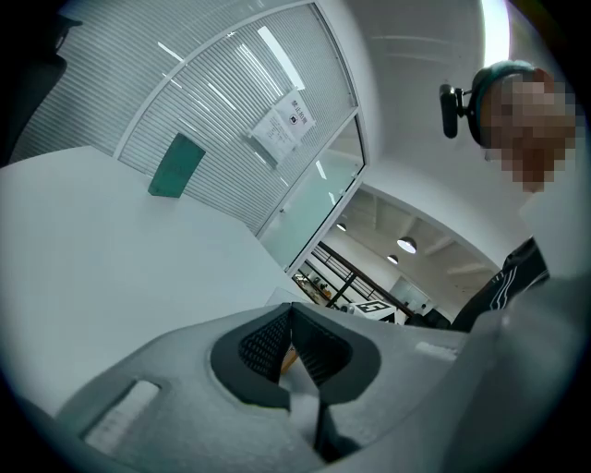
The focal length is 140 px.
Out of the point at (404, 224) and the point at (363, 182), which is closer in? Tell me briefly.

the point at (363, 182)

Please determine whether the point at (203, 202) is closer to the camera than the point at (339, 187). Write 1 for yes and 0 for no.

1

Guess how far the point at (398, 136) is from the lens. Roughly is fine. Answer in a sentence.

The point at (398, 136) sits about 1.8 m away.

